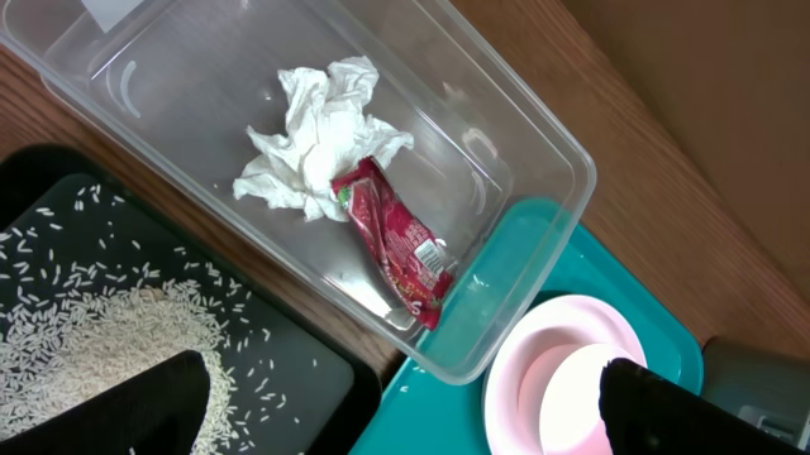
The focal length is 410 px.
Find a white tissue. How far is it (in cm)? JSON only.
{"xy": [333, 138], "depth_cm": 27.6}
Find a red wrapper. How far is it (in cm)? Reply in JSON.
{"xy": [400, 242], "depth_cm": 31.0}
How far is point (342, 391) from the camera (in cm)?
32.0
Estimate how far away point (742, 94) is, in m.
0.382
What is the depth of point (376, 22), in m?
0.325
